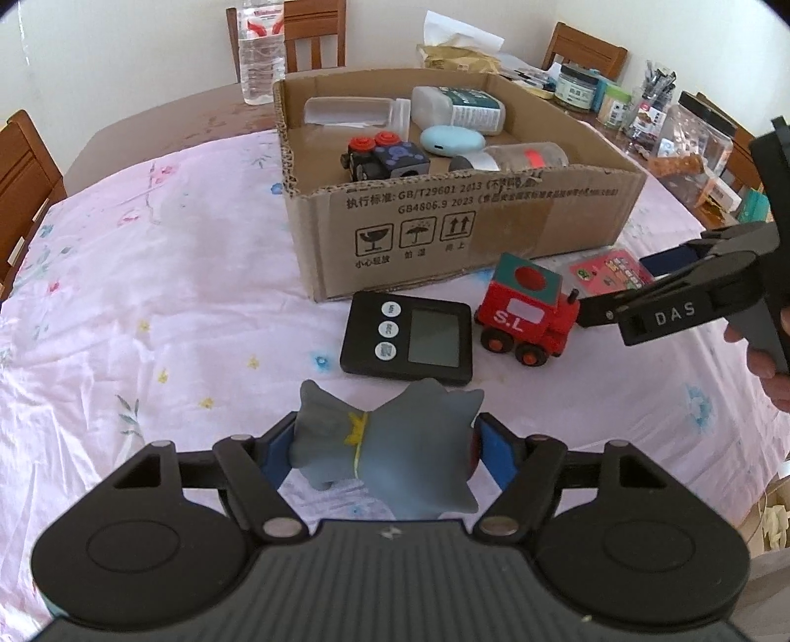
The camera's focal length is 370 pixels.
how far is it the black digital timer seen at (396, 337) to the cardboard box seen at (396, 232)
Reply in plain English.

I get 5.4 centimeters.

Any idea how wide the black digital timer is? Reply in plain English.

6.7 centimeters or so.

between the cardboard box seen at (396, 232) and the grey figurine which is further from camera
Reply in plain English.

the cardboard box

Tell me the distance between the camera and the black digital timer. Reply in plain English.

The black digital timer sits about 19.3 centimeters away.

